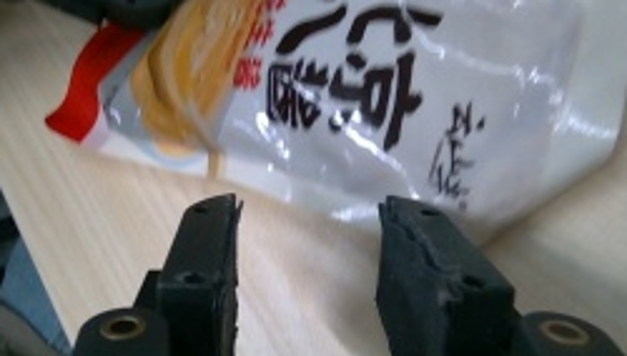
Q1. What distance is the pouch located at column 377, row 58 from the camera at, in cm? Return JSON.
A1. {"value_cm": 11.5}

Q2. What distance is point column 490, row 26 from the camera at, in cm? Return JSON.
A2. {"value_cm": 11.0}

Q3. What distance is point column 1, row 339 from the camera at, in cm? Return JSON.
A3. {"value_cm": 32.5}

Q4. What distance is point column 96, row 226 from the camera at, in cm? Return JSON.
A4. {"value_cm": 17.0}

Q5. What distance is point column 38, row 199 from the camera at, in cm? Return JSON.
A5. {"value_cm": 19.1}

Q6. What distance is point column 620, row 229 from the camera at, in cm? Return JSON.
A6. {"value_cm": 9.9}

